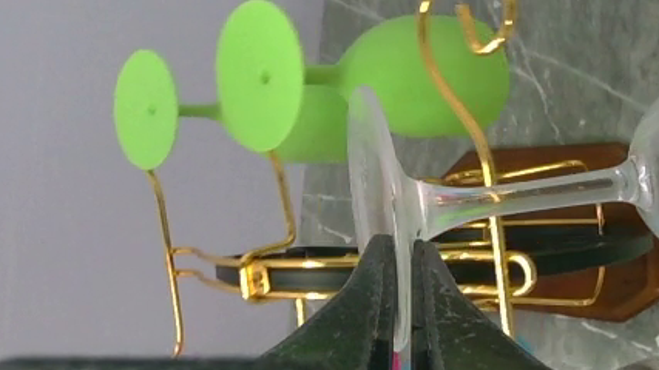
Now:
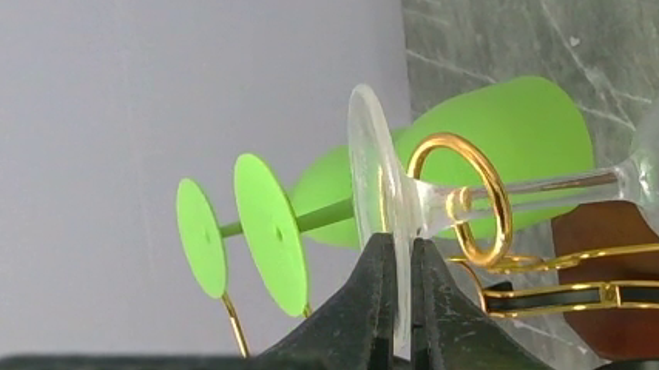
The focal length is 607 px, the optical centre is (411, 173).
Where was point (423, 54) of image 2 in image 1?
[344, 0]
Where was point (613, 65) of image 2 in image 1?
[527, 27]
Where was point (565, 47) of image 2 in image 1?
[487, 8]
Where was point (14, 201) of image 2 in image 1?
out of view
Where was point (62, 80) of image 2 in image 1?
out of view
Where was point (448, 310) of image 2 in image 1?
on the gripper
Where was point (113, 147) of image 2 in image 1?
out of view
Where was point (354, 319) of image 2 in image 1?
on the gripper
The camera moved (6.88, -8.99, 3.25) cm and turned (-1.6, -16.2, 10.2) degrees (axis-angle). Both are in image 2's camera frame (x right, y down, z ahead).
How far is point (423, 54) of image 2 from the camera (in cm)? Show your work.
Match in image 1: (344, 0)
Lens distortion: small
Without the rotation = (344, 0) rotated by (1.6, 16.2, -10.2) degrees = (484, -19)
Shift in y = -19 - 54 = -73 px
Pixels from centre = -19 - 173 = -192 px
Depth = (focal length * move down - pixels from centre * move ahead) / shift = (607 * (-8.99) - (-192) * 3.25) / (-73) = (-5456.93 - (-624)) / (-73) = -4832.93 / (-73) = 66.2 cm
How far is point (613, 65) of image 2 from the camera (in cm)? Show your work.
Match in image 1: (527, 27)
Lens distortion: small
Without the rotation = (527, 27) rotated by (1.6, 16.2, -10.2) degrees = (687, -43)
Shift in y = -43 - 65 = -108 px
Pixels from centre = -43 - 173 = -216 px
Depth = (focal length * move down - pixels from centre * move ahead) / shift = (607 * (-8.99) - (-216) * 3.25) / (-108) = (-5456.93 - (-702)) / (-108) = -4754.93 / (-108) = 44.0 cm
